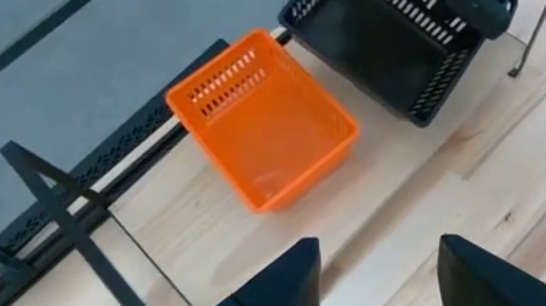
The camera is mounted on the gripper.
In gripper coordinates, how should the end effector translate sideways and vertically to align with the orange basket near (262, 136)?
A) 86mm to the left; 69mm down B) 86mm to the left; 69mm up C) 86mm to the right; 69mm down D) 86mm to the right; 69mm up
A) 86mm to the left; 69mm down
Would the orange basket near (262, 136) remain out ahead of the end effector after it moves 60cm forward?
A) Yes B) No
B) No
